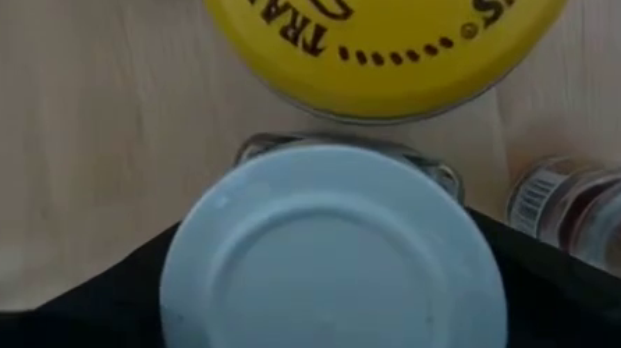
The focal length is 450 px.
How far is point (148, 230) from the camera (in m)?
0.174
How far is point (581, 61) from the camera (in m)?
0.151
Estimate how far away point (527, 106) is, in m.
0.154
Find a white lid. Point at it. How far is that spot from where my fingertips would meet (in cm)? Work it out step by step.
Where the fingertips would meet: at (335, 219), depth ≈ 11.0 cm
White lid: at (333, 290), depth ≈ 5.7 cm
Ahead = object depth − fingertip depth = 5.7 − 11.0 = -5.3 cm
Right of the fingertips ≈ -0.5 cm
Down from the fingertips ≈ 0.0 cm
Distance = √(ahead² + right² + down²) = √((-5.3)² + (-0.5)² + 0.0²) = 5.3 cm
